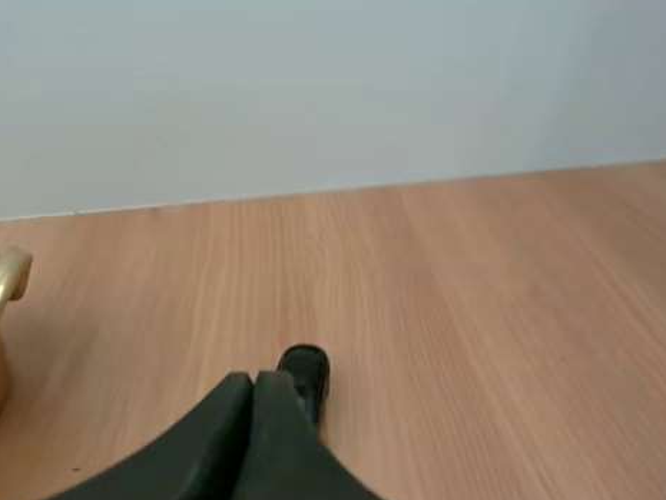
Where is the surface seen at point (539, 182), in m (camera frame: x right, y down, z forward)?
(0.180, -0.059, 0.489)

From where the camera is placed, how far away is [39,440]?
0.277m

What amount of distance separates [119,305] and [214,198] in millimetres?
153

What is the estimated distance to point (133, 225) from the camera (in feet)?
1.510

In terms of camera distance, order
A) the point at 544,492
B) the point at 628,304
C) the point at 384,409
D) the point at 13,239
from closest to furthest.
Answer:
the point at 544,492 → the point at 384,409 → the point at 628,304 → the point at 13,239

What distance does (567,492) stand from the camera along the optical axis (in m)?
0.243

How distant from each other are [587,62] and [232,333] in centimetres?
36.1

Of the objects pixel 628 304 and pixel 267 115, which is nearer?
pixel 628 304

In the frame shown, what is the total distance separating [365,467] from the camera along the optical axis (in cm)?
25.6

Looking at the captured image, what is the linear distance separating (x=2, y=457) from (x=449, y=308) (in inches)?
10.17

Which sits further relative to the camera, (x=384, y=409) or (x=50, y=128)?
(x=50, y=128)

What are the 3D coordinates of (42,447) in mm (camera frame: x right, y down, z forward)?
(-146, 99, 274)

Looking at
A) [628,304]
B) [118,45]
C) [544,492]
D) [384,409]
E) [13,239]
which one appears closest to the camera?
[544,492]

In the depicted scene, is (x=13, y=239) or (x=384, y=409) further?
(x=13, y=239)

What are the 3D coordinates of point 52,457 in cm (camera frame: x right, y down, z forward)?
(-13.8, 10.2, 26.8)

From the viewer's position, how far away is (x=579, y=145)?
19.61 inches

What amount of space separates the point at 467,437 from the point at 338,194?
0.879 feet

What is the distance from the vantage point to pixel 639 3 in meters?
0.437

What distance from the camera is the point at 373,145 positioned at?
47.9cm

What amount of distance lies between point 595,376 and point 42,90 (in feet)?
1.431

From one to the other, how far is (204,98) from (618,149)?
14.50 inches

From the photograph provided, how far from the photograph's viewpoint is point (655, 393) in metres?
0.288

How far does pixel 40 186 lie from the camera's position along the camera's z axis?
470 millimetres
